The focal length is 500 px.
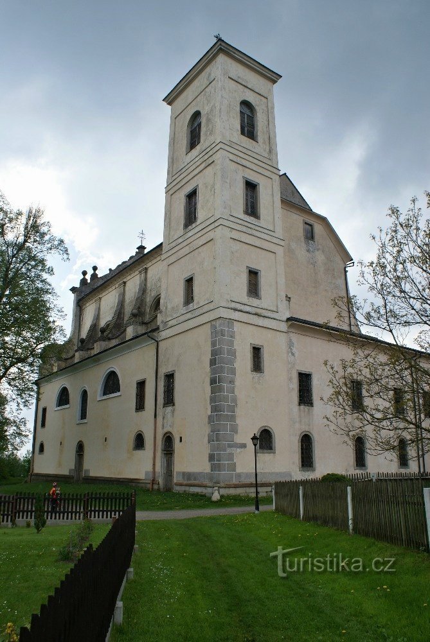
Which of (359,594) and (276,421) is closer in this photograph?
(359,594)

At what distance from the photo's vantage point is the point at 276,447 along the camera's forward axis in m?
22.3

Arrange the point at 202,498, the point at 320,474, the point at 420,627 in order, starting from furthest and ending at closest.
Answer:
1. the point at 320,474
2. the point at 202,498
3. the point at 420,627

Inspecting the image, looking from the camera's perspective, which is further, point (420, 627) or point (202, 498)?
point (202, 498)

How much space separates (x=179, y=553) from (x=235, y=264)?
15.5 m

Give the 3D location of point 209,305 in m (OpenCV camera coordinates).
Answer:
(-0.27, -0.70, 23.11)

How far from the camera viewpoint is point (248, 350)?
22672mm

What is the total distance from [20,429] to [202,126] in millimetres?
18970

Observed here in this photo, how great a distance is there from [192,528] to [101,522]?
2.92m

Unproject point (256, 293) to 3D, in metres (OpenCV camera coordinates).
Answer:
(2.01, -1.36, 24.39)

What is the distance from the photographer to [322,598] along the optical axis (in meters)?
7.64

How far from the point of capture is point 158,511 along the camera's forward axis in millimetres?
17469

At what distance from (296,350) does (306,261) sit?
22.7ft

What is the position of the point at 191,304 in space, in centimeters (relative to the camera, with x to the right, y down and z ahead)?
(-114, -80, 2455)

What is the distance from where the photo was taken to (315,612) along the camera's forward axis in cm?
710

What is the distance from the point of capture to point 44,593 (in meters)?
7.21

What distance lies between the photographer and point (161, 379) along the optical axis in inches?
1003

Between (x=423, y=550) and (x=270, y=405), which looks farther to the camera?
(x=270, y=405)

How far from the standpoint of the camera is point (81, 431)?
3403cm

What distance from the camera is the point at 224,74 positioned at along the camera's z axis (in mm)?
27062

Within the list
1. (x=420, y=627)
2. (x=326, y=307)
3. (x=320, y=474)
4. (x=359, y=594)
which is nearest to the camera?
(x=420, y=627)

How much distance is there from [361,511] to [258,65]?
25.8m

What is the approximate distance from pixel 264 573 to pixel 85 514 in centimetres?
742
